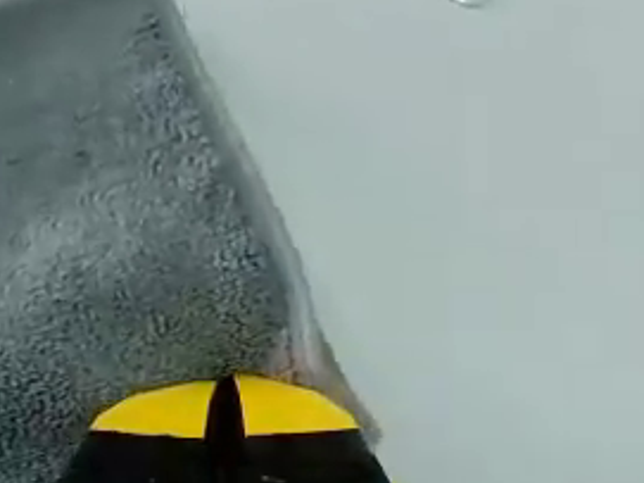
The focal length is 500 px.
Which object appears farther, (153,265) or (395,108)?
(395,108)

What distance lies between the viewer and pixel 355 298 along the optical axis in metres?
0.14

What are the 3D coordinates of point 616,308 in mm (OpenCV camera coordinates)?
(106, 27, 157)

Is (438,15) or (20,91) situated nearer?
(20,91)

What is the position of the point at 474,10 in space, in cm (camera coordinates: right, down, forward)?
(6.7, -9.0, 18.6)

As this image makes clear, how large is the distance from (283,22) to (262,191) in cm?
7.3

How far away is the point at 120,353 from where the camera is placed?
0.376 ft

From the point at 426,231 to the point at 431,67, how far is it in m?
0.06

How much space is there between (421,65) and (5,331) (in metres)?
0.16

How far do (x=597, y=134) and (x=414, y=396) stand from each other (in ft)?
0.41

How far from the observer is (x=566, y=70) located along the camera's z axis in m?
0.18

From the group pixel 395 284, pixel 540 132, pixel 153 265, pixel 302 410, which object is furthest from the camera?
pixel 540 132

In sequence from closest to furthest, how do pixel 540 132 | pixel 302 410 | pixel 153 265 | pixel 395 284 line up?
pixel 302 410
pixel 153 265
pixel 395 284
pixel 540 132

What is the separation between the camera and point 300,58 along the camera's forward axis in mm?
164

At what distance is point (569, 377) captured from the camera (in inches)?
5.77

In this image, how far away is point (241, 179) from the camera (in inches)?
5.20

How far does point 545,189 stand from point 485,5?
8.2 cm

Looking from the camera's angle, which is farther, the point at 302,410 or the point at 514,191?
the point at 514,191

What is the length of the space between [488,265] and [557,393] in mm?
49

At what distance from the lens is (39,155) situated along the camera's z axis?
0.406 feet

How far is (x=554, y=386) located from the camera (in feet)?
0.47

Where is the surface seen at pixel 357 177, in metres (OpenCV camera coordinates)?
(0.011, -0.019, 0.154)

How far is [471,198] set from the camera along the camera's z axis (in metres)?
0.16
